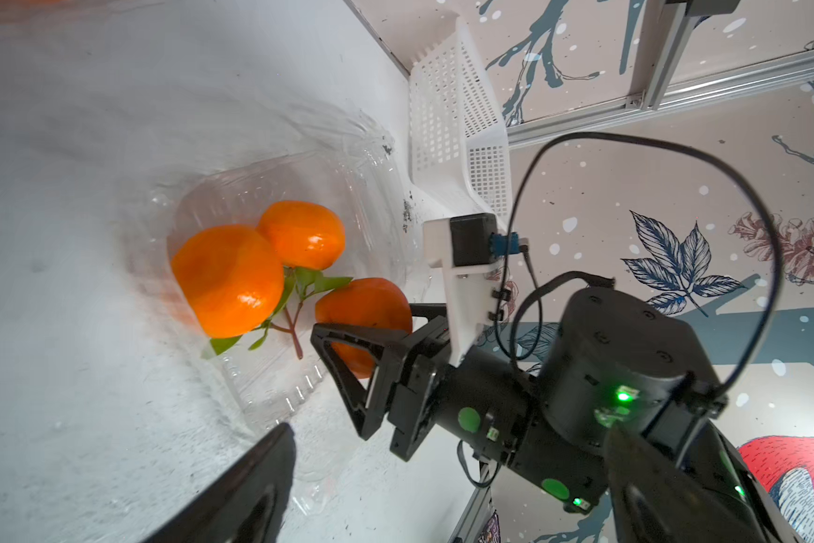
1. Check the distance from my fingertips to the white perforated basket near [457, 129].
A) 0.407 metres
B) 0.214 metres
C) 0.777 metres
A) 0.407 metres
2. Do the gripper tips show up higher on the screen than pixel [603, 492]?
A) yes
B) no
A) yes
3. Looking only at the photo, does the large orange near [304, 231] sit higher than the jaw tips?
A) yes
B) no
A) yes
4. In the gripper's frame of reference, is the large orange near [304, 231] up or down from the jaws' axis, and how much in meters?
0.002 metres up
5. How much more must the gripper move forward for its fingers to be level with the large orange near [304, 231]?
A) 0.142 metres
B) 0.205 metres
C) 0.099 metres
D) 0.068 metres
A) 0.142 metres
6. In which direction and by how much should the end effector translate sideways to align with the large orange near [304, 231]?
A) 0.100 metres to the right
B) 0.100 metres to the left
B) 0.100 metres to the left
